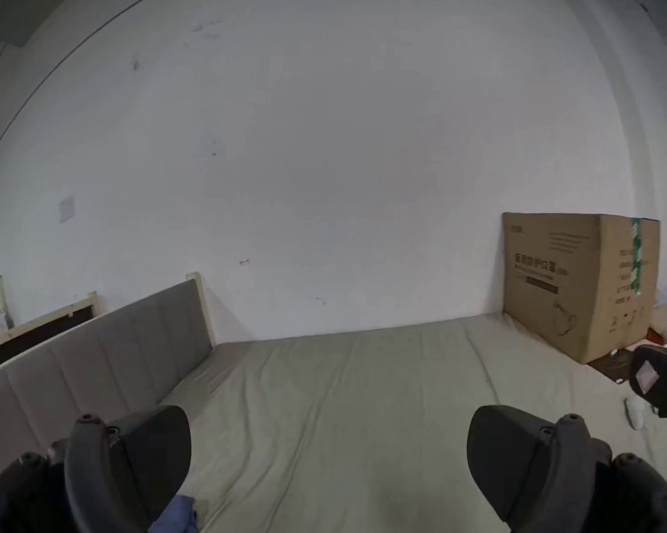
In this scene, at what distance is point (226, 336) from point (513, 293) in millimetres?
1429

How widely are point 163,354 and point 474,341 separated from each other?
1.18 m

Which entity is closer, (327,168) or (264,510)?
(264,510)

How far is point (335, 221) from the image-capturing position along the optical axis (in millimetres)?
1116

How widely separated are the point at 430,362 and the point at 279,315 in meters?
0.70

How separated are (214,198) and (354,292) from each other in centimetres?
78.4

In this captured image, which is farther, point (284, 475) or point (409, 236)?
point (409, 236)

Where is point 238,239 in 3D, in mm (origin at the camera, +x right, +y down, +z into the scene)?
(-434, -129, 1133)

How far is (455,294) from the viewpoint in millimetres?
1144

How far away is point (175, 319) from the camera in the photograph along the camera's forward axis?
0.90 meters

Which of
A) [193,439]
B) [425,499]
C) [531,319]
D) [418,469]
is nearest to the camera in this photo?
[425,499]

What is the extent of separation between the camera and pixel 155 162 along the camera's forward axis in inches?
42.09

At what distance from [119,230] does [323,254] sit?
1151mm

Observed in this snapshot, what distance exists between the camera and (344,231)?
1122 millimetres

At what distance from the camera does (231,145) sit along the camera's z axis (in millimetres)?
1067

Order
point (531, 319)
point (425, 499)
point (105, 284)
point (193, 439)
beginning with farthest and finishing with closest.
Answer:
point (105, 284) → point (531, 319) → point (193, 439) → point (425, 499)

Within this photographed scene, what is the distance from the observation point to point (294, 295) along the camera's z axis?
45.84 inches

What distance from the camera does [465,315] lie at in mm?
1153

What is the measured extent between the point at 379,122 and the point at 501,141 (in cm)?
62.2

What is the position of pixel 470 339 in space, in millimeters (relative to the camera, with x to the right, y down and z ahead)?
(550, 281, 911)

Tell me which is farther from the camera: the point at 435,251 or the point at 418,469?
the point at 435,251

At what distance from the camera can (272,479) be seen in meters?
0.40

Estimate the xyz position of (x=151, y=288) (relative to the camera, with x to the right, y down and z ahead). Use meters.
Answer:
(-0.972, 0.099, 1.164)
